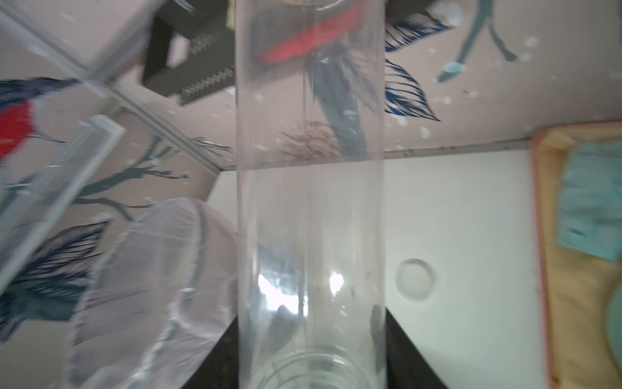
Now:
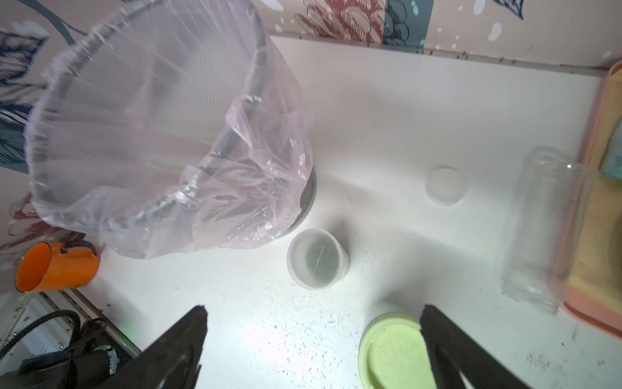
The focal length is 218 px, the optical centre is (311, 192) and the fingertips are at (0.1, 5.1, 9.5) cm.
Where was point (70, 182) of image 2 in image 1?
[92, 358]
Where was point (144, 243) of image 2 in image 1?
out of view
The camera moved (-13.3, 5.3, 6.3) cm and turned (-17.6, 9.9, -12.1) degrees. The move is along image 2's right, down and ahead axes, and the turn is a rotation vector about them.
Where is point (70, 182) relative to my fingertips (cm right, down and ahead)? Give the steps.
In image 1: (92, 358)
Lens distortion: small, but non-square pixels can throw off triangulation
Depth by eye ≈ 18.7 cm
Right of the camera ≈ -20.8 cm
Down from the camera ≈ -0.7 cm
From the fingertips = (right, down, depth) - fingertips = (-20.8, -0.7, 18.7) - (0.1, 5.1, 9.5) = (-20.9, -5.8, 9.2) cm
Would the fingertips close on that exact spot? no
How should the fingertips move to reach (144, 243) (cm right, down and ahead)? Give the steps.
In image 1: out of view, so can't triangulate
Depth by eye ≈ 15.7 cm
Right of the camera ≈ -12.1 cm
Down from the camera ≈ 3.5 cm
From the fingertips = (right, down, depth) - fingertips = (-12.1, 3.5, 15.7) - (0.1, 5.1, 9.5) = (-12.2, -1.6, 6.2) cm
Would the fingertips close on that exact spot? no
